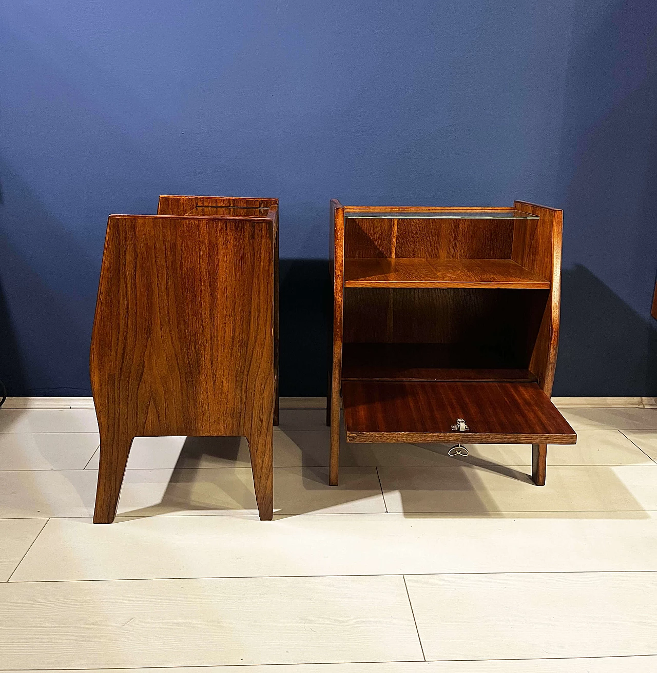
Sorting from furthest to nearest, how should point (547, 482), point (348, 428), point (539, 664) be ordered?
1. point (547, 482)
2. point (348, 428)
3. point (539, 664)

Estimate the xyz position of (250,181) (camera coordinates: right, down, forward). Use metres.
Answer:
(-0.26, -0.51, 2.07)

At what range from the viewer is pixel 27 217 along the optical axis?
2.07 metres

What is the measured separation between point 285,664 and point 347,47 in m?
1.72

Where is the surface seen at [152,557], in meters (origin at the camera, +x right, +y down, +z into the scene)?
(-0.39, 0.48, 1.38)

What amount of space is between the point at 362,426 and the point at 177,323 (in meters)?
0.48

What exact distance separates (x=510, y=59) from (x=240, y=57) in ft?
2.79

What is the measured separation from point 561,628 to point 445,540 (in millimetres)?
331

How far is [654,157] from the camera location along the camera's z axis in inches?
81.7

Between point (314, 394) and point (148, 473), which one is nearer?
point (148, 473)

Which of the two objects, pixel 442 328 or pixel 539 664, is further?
pixel 442 328

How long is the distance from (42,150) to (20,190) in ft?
0.49

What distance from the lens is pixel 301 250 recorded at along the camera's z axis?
213 centimetres

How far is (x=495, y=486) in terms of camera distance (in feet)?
5.63

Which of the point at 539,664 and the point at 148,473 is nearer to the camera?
the point at 539,664

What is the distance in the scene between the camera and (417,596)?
1265 millimetres

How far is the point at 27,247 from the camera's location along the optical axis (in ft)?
6.88

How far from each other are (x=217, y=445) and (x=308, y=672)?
94cm

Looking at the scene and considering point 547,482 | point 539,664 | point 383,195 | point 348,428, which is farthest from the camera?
point 383,195

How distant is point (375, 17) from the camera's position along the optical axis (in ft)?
6.39

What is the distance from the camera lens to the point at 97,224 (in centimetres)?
209

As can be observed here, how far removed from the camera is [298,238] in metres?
2.12

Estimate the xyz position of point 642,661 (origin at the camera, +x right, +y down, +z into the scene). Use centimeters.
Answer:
(55, 57, 111)
